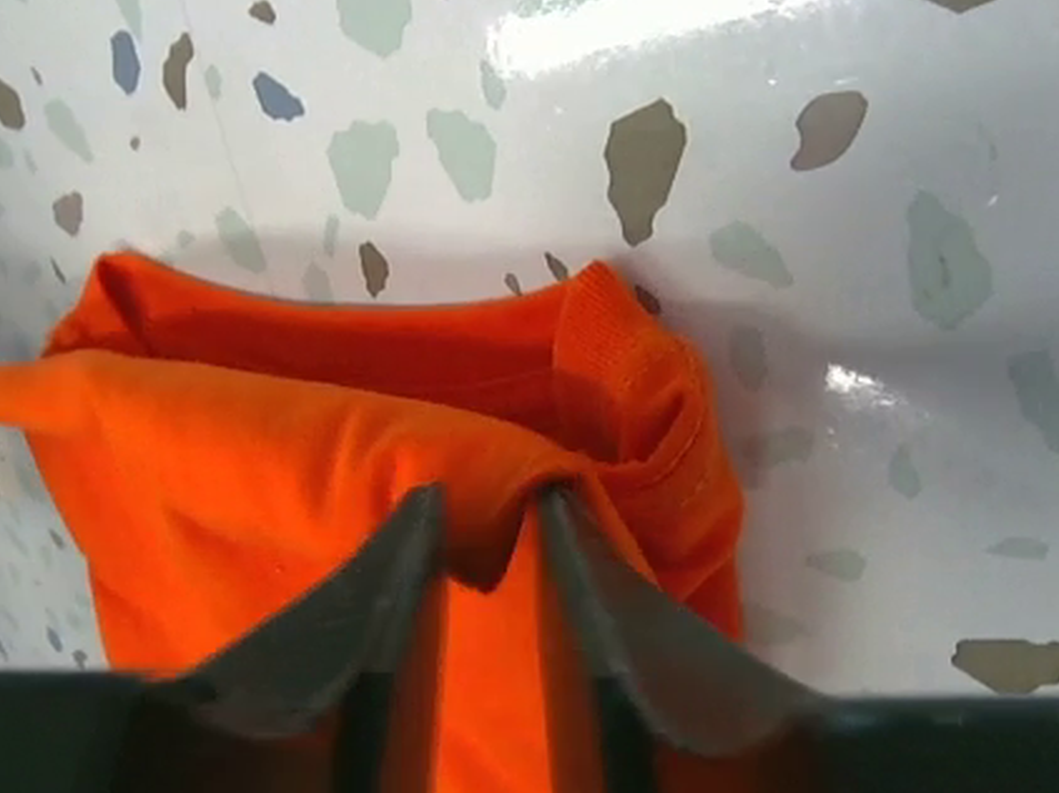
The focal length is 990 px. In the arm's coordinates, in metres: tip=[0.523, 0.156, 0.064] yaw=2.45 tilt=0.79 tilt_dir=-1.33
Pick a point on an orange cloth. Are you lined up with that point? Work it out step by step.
Orange cloth: at (222, 435)
Where the gripper would land if lowered vertically: (490, 503)
Error right in the image ≈ -0.065 m
Error up in the image ≈ -0.009 m, after correcting for the viewing angle (in raw pixels, the point is above the landing spot)
Image right, in the arm's axes = (cos(yaw), sin(yaw)) = (cos(2.45), sin(2.45)) = (-0.770, 0.638)
Image up, in the arm's axes = (-sin(yaw), cos(yaw)) = (-0.638, -0.770)
Move = error right × image right + error up × image up = -0.065 × (-0.770, 0.638) + (-0.009) × (-0.638, -0.770) = (0.056, -0.035) m
Goal = tip + move = (0.523, 0.156) + (0.056, -0.035) = (0.579, 0.121) m
Distance to move = √(0.056² + (-0.035)²) = 0.066 m
Lined up (within 0.02 m)? 0.066 ≥ 0.02, so no
